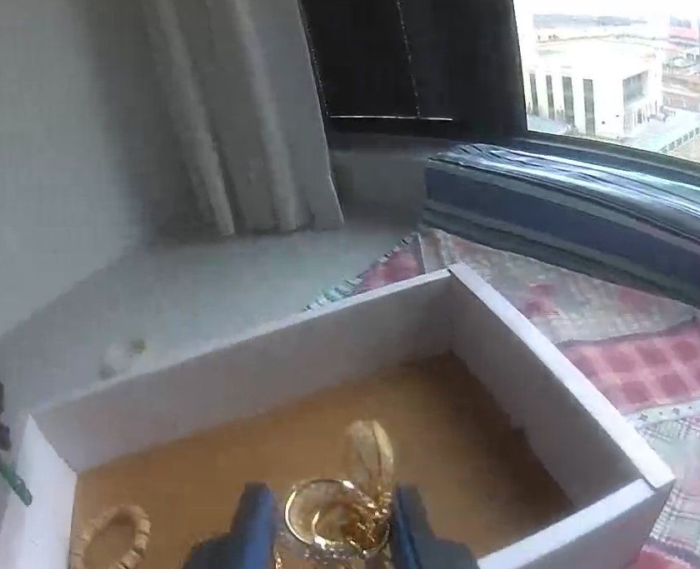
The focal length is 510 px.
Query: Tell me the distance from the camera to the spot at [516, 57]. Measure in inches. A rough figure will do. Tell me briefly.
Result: Around 29 in.
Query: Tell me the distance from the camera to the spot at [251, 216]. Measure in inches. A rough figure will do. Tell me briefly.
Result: Around 38 in.
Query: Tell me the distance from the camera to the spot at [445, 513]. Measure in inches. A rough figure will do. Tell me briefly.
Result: Around 15 in.
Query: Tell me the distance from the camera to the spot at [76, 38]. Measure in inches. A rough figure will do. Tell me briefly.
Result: Around 33 in.
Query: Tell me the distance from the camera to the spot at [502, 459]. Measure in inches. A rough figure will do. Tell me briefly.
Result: Around 16 in.
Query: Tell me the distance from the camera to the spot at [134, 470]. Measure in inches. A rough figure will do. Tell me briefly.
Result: Around 19 in.
